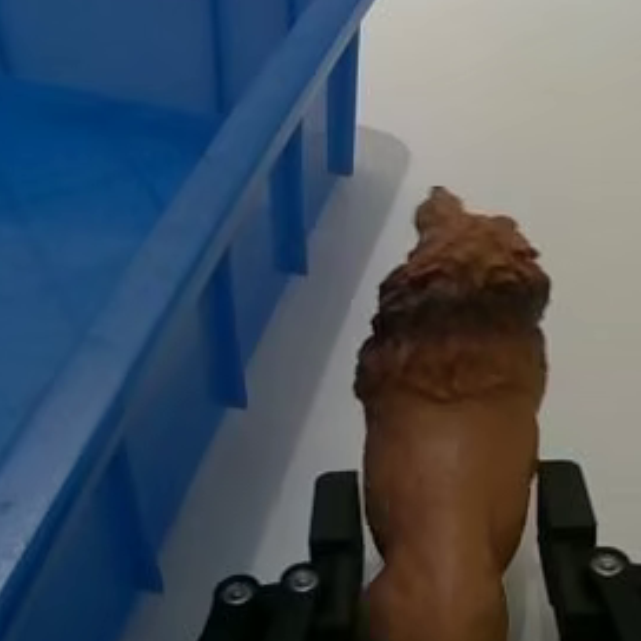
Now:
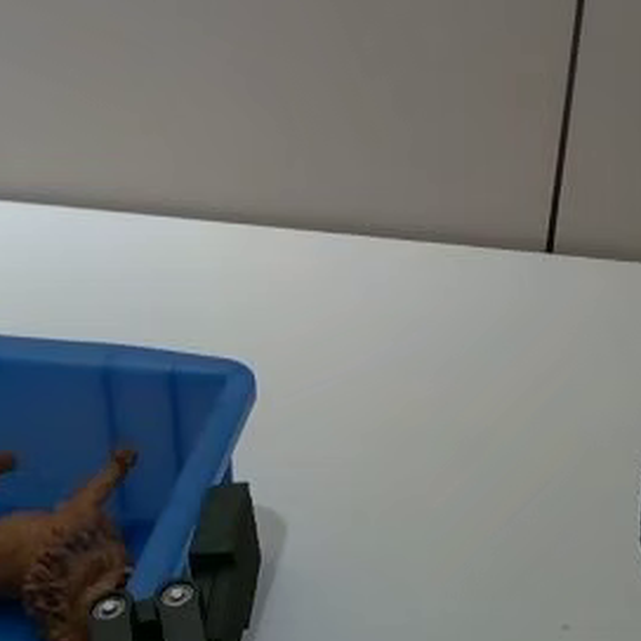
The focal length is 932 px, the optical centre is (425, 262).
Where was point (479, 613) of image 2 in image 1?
[631, 266]
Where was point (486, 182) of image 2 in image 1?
out of view
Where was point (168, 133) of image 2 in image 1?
out of view
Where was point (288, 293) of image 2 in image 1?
out of view
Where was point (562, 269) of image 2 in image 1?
out of view
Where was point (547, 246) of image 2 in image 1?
out of view
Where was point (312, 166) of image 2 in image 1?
out of view
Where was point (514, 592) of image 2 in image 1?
out of view
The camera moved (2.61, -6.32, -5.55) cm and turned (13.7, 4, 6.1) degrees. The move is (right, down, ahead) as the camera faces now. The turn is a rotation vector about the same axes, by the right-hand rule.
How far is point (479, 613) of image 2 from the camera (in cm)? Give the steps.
Match in image 1: (631, 266)
Lens distortion: small
Without the rotation = (631, 266) rotated by (-13.7, -4, -6.1) degrees = (579, 472)
Parallax in y = 472 - 613 = -141 px
Pixels from centre = 472 - 262 = 210 px
Depth = (focal length * move down - pixels from centre * move ahead) / parallax = (932 * (-6.32) - 210 * (-5.55)) / (-141) = (-5890.24 - (-1165.5)) / (-141) = -4724.74 / (-141) = 33.5 cm
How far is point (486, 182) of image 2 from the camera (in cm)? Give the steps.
Match in image 1: out of view, so can't triangulate
Estimated depth: about 56.1 cm
